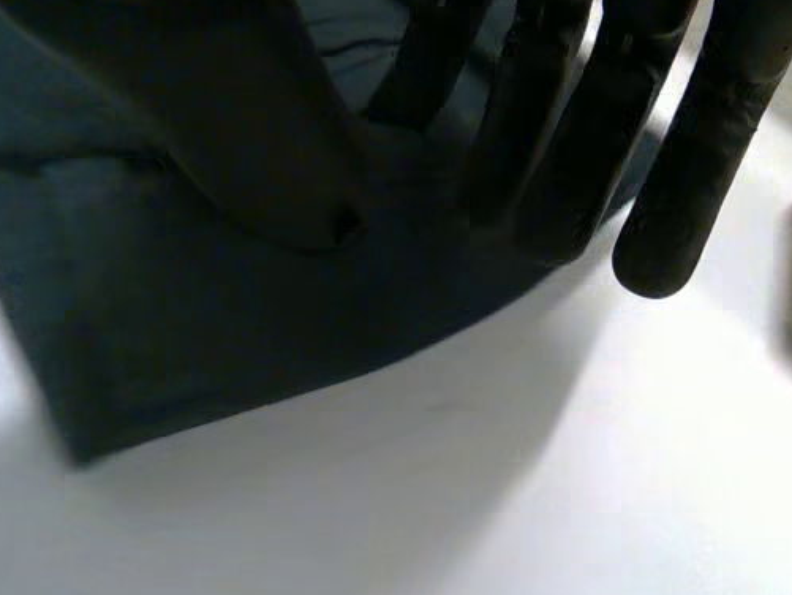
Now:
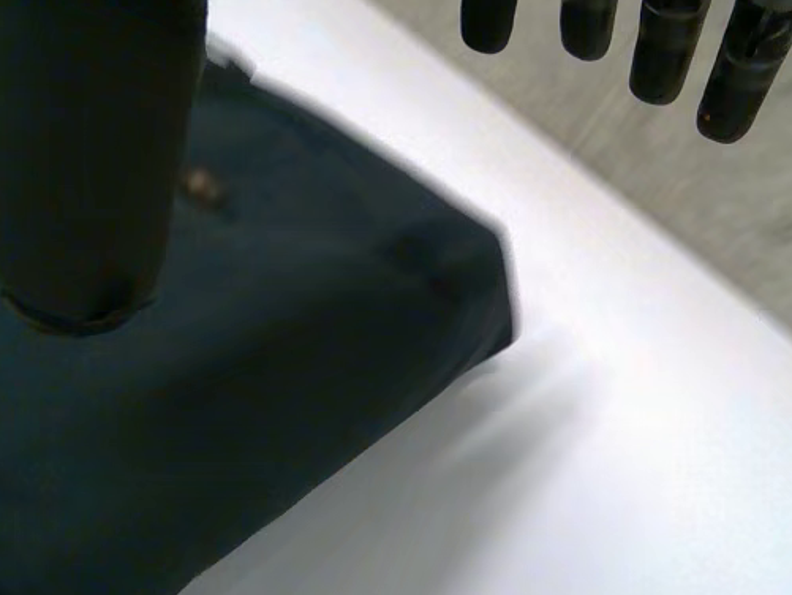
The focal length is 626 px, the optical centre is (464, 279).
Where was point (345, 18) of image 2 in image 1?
out of view
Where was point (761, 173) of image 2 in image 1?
out of view
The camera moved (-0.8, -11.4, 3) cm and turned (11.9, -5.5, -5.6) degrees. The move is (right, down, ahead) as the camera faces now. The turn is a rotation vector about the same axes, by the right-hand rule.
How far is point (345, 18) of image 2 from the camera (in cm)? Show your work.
Match in image 1: out of view, so can't triangulate
Estimated depth ~ 64.9 cm
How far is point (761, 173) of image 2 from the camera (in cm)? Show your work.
Match in image 1: out of view, so can't triangulate
Estimated depth ~ 55.8 cm
